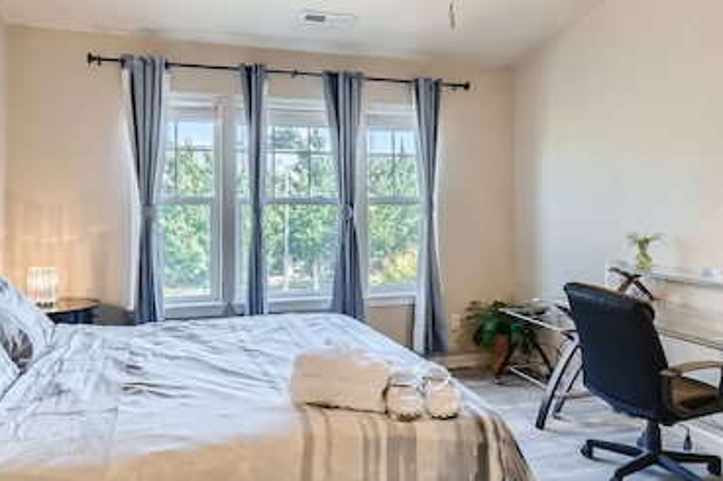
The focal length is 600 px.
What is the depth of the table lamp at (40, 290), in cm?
371.9
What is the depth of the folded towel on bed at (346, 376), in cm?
200.8
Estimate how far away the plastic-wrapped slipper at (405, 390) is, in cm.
196.2
